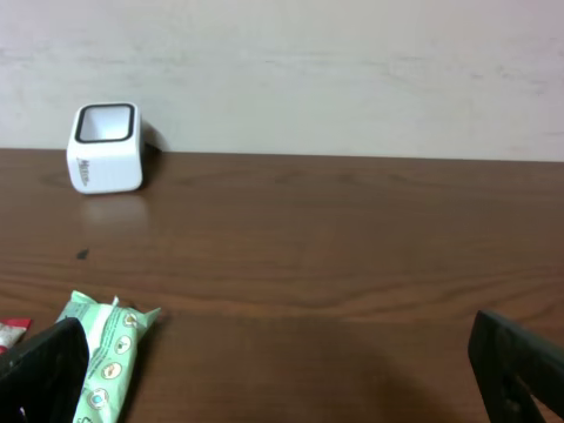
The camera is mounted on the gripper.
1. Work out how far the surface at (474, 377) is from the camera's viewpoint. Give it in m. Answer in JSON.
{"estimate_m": 0.275}
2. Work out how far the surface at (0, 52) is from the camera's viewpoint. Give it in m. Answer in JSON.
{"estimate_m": 0.536}
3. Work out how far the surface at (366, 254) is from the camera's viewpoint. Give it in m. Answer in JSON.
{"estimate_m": 0.397}
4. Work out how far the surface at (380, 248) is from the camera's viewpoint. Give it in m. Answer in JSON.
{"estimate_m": 0.406}
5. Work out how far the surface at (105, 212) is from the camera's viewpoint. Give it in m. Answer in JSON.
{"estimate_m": 0.453}
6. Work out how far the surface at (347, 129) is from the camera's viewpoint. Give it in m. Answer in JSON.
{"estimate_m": 0.599}
